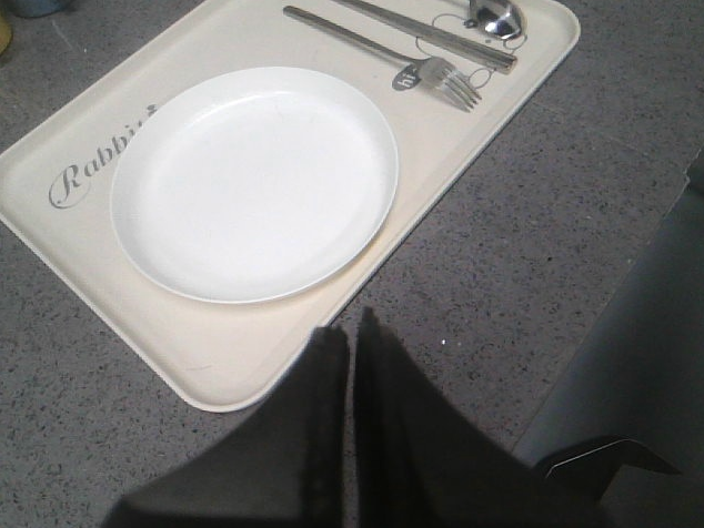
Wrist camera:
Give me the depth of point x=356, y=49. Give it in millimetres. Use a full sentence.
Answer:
From the viewpoint of this photo, point x=356, y=49 is 416 mm away.
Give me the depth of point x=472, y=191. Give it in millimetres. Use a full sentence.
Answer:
From the viewpoint of this photo, point x=472, y=191 is 347 mm away.
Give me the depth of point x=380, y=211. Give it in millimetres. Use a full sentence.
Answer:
From the viewpoint of this photo, point x=380, y=211 is 334 mm away.
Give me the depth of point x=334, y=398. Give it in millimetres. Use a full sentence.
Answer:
From the viewpoint of this photo, point x=334, y=398 is 89 mm away.
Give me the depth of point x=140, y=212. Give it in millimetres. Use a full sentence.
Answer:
From the viewpoint of this photo, point x=140, y=212 is 354 mm away.
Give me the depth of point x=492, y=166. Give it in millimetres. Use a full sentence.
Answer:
From the viewpoint of this photo, point x=492, y=166 is 354 mm away.
